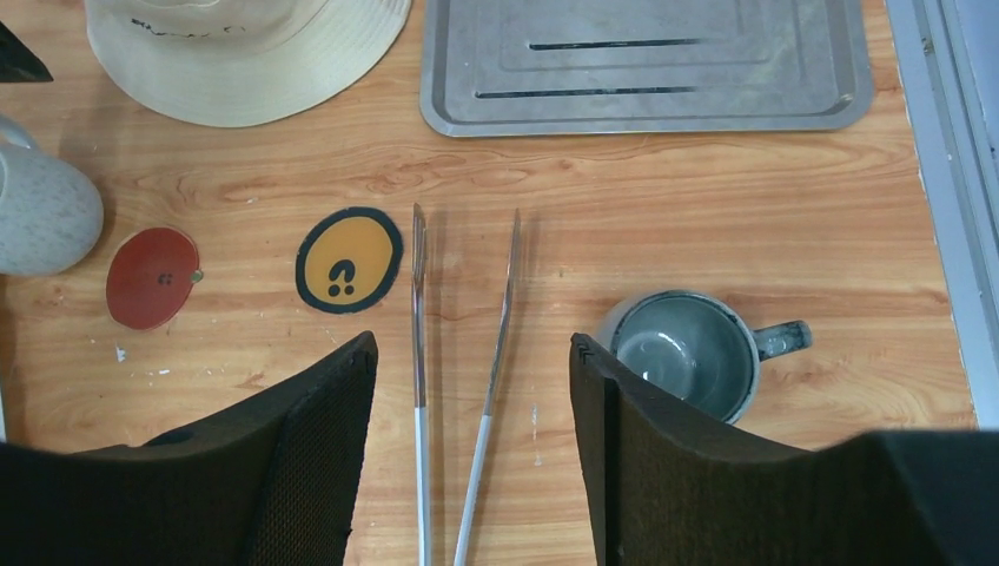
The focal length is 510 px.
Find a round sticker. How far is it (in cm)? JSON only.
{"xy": [348, 260], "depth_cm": 39.9}
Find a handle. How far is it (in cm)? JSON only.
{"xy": [781, 339], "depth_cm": 28.2}
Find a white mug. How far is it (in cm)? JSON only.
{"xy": [50, 197], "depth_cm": 37.1}
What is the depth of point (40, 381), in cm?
40.2
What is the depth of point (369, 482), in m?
0.360
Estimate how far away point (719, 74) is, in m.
0.404
